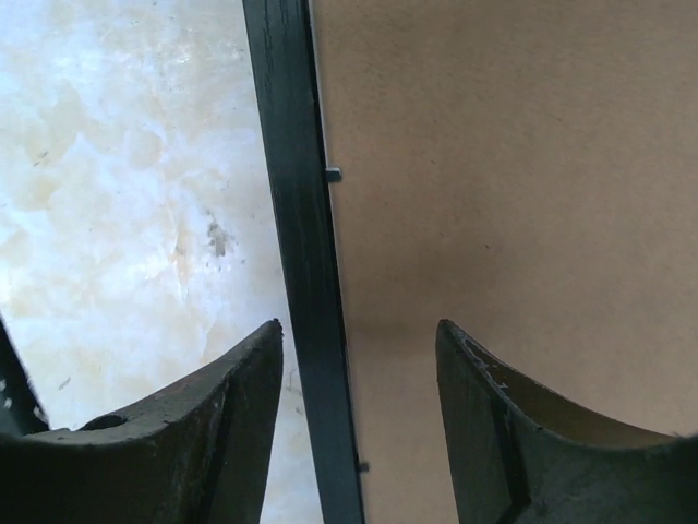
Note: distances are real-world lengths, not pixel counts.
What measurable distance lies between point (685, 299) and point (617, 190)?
5.8cm

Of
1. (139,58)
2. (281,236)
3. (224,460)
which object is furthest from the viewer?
(281,236)

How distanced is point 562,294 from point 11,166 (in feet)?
0.624

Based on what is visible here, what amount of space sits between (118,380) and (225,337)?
0.043 m

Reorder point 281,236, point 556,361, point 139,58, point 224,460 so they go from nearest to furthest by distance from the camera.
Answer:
point 224,460
point 139,58
point 281,236
point 556,361

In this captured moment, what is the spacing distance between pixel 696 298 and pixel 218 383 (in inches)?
7.35

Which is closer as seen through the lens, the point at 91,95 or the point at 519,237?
the point at 91,95

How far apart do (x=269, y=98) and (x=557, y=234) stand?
4.33 inches

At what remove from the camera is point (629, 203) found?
165 mm

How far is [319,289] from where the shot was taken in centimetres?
16.9

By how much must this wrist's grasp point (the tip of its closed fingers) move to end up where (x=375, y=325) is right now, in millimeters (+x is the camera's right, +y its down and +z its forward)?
(7, 3, 29)

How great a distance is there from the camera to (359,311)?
17.6 cm

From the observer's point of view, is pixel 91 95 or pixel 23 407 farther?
pixel 23 407

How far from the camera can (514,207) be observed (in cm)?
16.4

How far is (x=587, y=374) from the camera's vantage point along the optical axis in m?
0.189

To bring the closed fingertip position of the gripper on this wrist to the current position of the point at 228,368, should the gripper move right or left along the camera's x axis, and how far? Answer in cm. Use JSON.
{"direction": "left", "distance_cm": 2.9}

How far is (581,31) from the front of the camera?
14.4 cm

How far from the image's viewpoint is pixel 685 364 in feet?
0.626

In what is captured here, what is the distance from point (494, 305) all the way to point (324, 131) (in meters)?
0.089

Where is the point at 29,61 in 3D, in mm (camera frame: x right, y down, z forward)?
(-89, -56, 136)

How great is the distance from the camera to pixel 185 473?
68 mm

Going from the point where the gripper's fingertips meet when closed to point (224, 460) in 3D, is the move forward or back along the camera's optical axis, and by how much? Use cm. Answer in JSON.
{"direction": "back", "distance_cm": 6.4}

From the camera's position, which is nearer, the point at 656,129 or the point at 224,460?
the point at 224,460

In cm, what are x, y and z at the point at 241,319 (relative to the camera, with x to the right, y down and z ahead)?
(-3.8, 2.0, 16.9)

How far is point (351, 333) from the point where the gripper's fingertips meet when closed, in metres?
0.031

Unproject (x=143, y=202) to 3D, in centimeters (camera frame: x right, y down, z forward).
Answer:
(-6.5, -1.9, 15.2)

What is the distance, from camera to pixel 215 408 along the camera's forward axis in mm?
83
